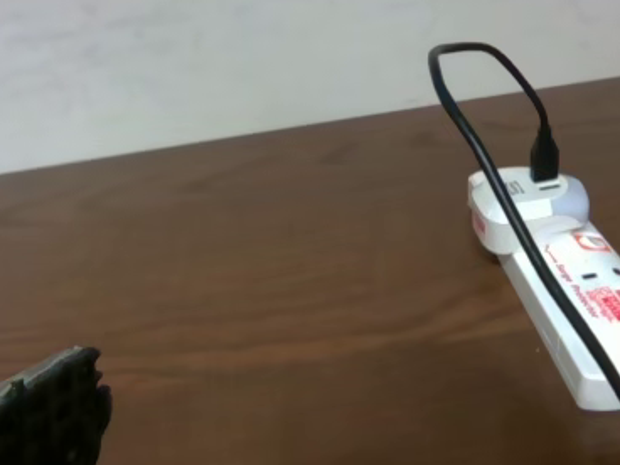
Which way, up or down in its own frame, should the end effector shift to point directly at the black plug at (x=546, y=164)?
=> down
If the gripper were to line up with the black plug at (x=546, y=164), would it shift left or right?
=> right
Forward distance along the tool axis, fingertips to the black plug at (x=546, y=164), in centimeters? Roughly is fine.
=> roughly 25 centimeters
